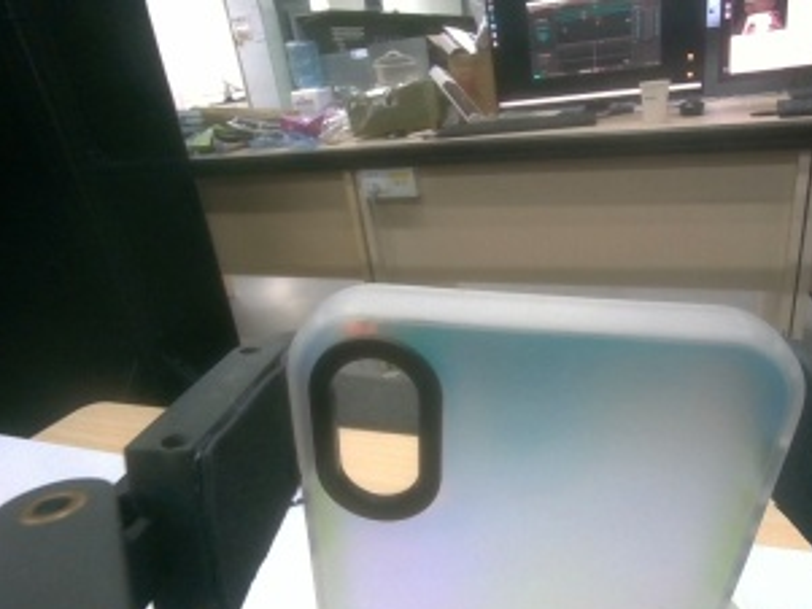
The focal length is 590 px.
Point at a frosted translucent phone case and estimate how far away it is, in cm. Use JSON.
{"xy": [567, 540], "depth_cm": 8.6}
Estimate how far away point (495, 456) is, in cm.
8.0
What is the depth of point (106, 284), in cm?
142.9
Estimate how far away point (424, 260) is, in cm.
179.4
